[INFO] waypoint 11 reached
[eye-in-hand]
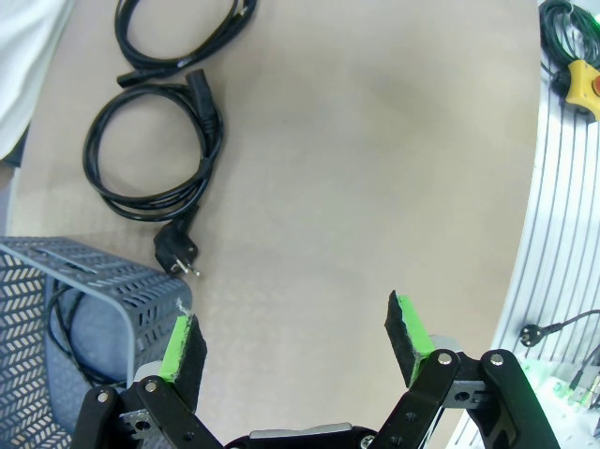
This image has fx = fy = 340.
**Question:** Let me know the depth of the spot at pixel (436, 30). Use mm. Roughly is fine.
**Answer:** I'd say 289 millimetres.

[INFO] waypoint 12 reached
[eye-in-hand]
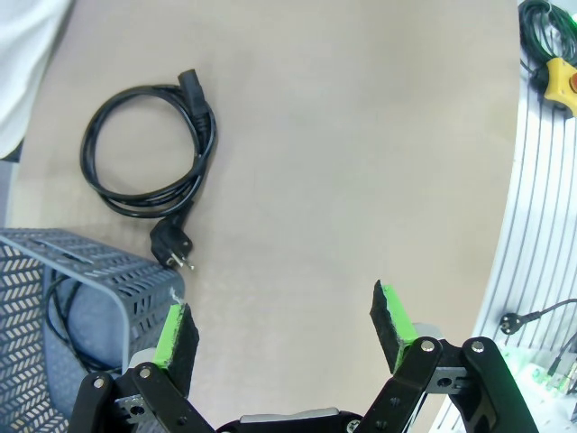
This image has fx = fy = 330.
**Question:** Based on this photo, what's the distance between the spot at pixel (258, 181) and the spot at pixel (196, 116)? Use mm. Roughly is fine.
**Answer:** My estimate is 87 millimetres.

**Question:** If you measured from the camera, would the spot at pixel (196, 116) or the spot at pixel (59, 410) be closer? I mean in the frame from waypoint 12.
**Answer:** The spot at pixel (196, 116) is closest.

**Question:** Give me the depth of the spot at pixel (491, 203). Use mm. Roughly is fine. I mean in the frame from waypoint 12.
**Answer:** 292 millimetres or so.

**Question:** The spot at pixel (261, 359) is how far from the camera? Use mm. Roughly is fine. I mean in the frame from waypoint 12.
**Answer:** 317 millimetres, roughly.

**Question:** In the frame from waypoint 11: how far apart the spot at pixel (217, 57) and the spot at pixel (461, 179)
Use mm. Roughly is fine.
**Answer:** Best guess: 269 millimetres.

